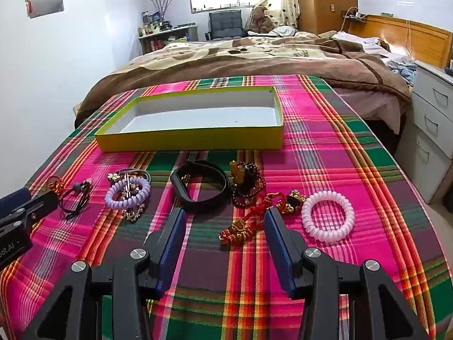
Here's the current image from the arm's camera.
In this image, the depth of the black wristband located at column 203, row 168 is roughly 8.8in.
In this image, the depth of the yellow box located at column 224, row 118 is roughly 13.1in.
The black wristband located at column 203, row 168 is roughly 2.1in across.
